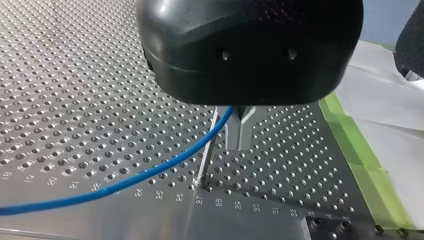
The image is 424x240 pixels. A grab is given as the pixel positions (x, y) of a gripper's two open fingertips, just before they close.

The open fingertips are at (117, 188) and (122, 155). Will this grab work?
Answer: No

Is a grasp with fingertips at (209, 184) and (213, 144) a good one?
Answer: No

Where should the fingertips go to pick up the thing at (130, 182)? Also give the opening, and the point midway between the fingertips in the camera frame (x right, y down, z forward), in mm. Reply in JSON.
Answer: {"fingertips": [[133, 199], [135, 174]], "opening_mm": 30, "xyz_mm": [-77, 54, 289]}

